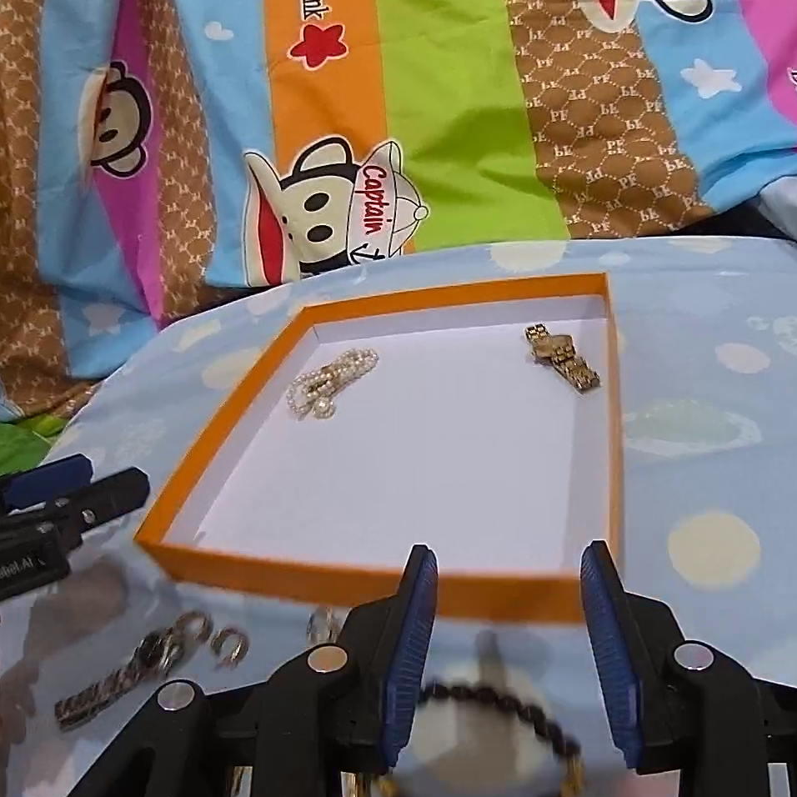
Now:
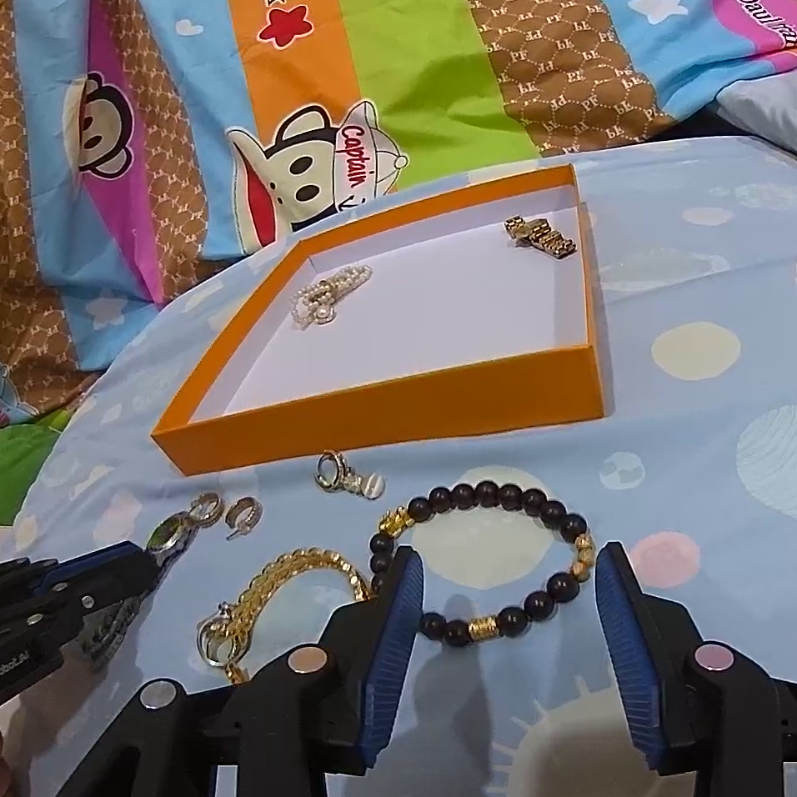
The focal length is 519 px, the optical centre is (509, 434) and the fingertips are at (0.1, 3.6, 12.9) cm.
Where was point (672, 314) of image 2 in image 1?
[694, 496]
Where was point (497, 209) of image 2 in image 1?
[519, 310]
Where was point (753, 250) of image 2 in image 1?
[787, 416]
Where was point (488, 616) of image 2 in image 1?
out of view
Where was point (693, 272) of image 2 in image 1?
[721, 438]
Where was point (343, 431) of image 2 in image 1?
[336, 588]
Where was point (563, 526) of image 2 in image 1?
[557, 745]
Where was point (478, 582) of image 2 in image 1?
[469, 787]
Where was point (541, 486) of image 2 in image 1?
[541, 702]
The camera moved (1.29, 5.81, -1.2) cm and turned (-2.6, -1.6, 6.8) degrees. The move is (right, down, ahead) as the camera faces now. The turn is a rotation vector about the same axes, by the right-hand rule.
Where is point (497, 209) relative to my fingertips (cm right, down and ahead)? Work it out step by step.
In image 1: (519, 310)
Lens distortion: too large to triangulate
Depth ≈ 32.4 cm
Right of the camera ≈ -0.8 cm
Down from the camera ≈ -15.0 cm
Offset = (right, down, depth) − fingertips = (-0.8, -15.0, 32.4) − (0.1, 3.6, 12.9) = (-0.9, -18.6, 19.5) cm
Between the fingers? no
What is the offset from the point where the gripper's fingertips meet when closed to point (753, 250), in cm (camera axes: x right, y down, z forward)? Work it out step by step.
In image 1: (787, 416)
Lens distortion: too large to triangulate
Depth ≈ 22.9 cm
Right of the camera ≈ 12.3 cm
Down from the camera ≈ -9.3 cm
Offset = (right, down, depth) − fingertips = (12.3, -9.3, 22.9) − (0.1, 3.6, 12.9) = (12.2, -12.9, 10.0) cm
Between the fingers? no
